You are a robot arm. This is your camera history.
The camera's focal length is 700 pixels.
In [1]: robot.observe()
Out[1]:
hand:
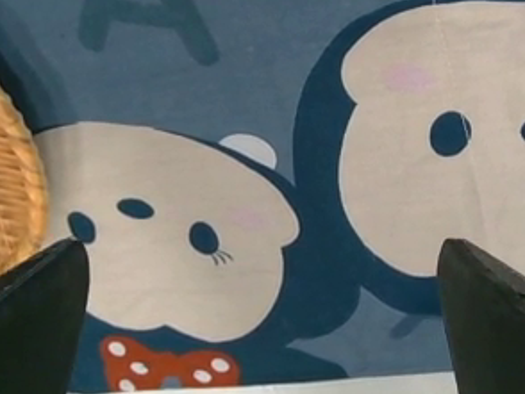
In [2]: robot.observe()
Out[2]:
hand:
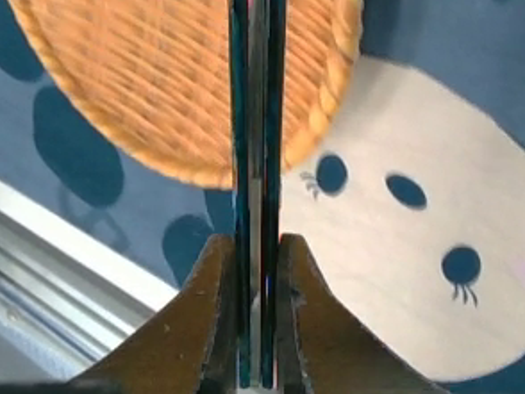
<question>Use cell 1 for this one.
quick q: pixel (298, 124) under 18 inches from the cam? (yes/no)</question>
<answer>Yes.</answer>
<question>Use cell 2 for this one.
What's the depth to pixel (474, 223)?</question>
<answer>Roughly 9.0 inches.</answer>
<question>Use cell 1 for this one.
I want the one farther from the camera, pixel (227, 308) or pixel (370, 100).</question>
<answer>Pixel (227, 308).</answer>
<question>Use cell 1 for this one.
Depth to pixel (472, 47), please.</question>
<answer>Roughly 8.8 inches.</answer>
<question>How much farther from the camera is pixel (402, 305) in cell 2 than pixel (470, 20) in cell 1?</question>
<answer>2.0 inches.</answer>
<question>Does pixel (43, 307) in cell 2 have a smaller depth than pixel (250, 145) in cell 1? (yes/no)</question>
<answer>No.</answer>
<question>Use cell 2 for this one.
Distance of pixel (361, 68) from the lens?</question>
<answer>Roughly 8.8 inches.</answer>
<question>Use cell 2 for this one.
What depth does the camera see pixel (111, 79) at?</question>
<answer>Roughly 11.5 inches.</answer>
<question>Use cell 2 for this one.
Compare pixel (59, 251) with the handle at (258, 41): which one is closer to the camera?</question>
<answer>The handle at (258, 41).</answer>
